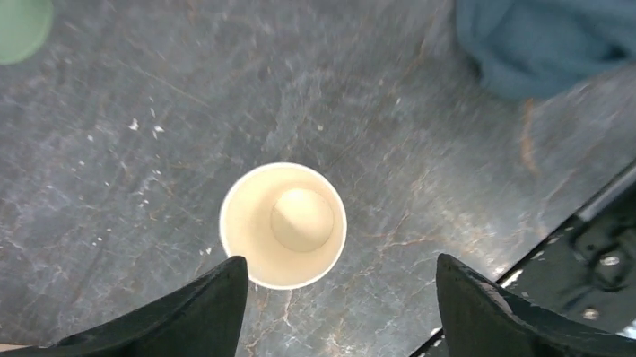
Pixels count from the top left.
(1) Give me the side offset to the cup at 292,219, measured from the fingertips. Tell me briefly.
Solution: 4.7 centimeters left, roughly.
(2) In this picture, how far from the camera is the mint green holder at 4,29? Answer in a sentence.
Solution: The camera is 34.5 centimeters from the mint green holder at 4,29.
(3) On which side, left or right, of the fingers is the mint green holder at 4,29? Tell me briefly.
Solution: Left, as far as I can tell.
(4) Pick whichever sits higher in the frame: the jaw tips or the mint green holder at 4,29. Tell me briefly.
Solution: The mint green holder at 4,29 is higher in the frame.
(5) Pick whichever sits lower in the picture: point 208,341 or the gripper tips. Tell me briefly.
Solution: In the picture, point 208,341 appears lower than the gripper tips.
